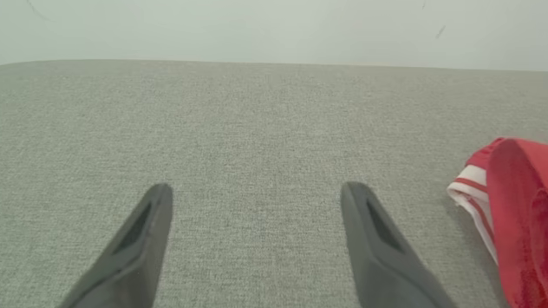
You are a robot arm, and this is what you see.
[INFO] the spot at <206, 36> vs the spot at <152, 173> closest: The spot at <152, 173>
[INFO] depth order the spot at <412, 47> vs the spot at <377, 112> - farther: The spot at <412, 47>
[INFO] range to the spot at <189, 261>: 22.0cm
